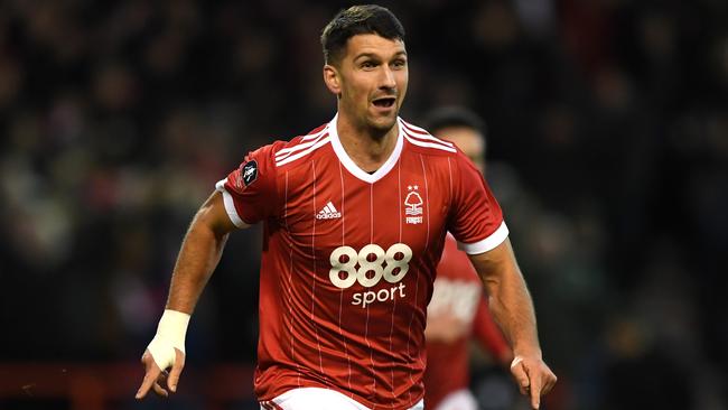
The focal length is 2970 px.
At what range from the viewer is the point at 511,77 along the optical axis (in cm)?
2672

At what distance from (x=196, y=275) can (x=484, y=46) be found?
48.6 ft

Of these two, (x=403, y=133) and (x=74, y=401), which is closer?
(x=403, y=133)

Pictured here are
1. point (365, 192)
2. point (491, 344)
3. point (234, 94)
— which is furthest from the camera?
point (234, 94)

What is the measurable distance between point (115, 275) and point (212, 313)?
1101 millimetres

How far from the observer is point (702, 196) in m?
27.3

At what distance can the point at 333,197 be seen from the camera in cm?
1172

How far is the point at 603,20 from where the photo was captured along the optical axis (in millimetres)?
28656

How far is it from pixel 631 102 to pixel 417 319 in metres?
15.6

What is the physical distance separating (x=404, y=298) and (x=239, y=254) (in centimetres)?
1135

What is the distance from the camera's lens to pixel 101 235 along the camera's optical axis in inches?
892

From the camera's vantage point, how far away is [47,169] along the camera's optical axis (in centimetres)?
2395

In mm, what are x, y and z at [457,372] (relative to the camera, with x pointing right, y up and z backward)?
(523, -937, -16594)

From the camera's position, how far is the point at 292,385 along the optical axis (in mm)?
11805

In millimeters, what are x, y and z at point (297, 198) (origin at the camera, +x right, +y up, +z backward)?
(-263, 24, -11727)

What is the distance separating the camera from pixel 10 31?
82.2 ft

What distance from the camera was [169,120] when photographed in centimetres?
2502

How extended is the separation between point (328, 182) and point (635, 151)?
15.4 meters

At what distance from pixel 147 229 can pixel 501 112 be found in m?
4.26

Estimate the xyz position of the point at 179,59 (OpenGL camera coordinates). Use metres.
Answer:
(-1.61, 1.27, -25.94)

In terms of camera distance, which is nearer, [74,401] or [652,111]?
[74,401]

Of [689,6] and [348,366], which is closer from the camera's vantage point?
[348,366]

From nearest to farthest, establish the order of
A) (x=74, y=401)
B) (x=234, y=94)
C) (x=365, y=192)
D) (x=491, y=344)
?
(x=365, y=192), (x=491, y=344), (x=74, y=401), (x=234, y=94)
